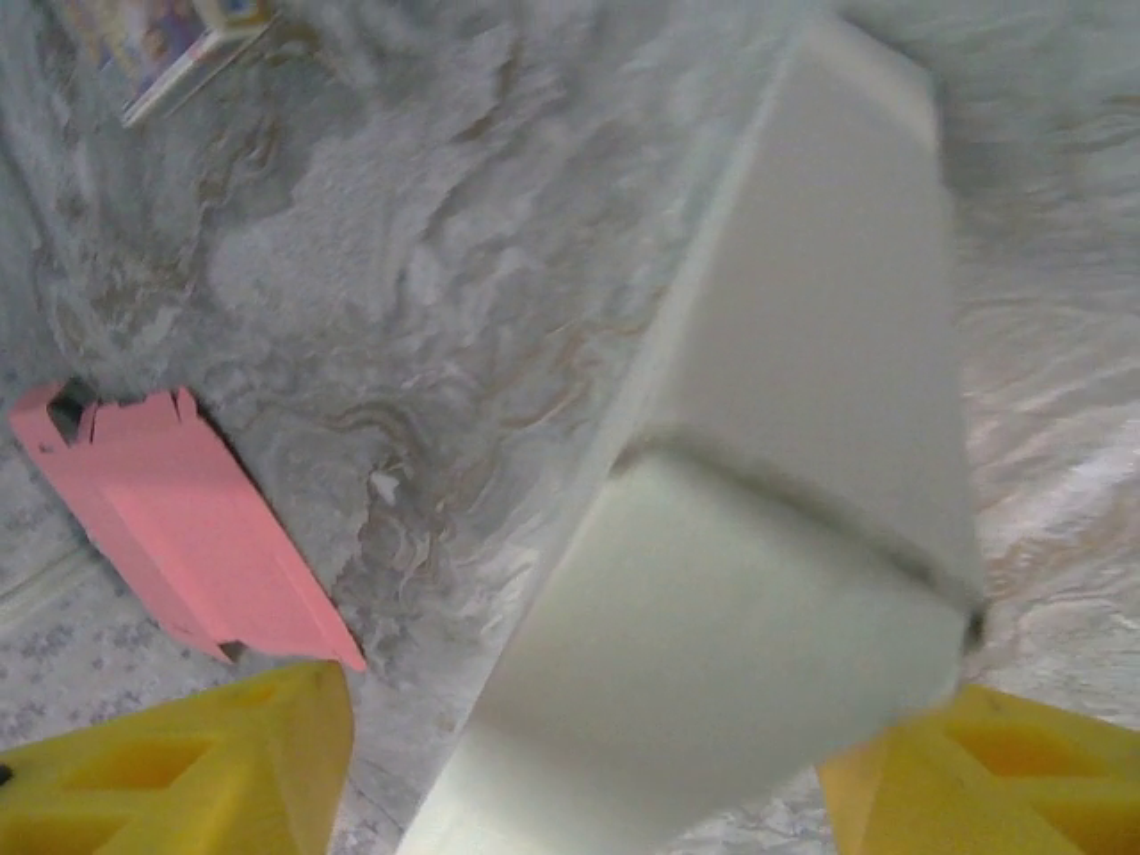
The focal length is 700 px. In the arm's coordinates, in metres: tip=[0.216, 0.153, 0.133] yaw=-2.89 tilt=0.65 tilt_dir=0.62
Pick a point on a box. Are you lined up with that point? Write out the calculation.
Box: pixel (152, 52)
Where the gripper would land if lowered vertically: (859, 321)
Gap right in the image ≈ -0.241 m
Gap up in the image ≈ 0.045 m
Image right, in the arm's axes = (cos(yaw), sin(yaw)) = (cos(-2.89), sin(-2.89)) = (-0.969, -0.249)
Image up, in the arm's axes = (-sin(yaw), cos(yaw)) = (0.249, -0.969)
Move = gap right · image right + gap up · image up = -0.241 · (-0.969, -0.249) + 0.045 · (0.249, -0.969) = (0.245, 0.016) m
Target = tip + move = (0.216, 0.153) + (0.245, 0.016) = (0.461, 0.169) m
Length of the move = √(0.245² + 0.016²) = 0.246 m
Lined up (within 0.02 m)? 0.246 ≥ 0.02, so no
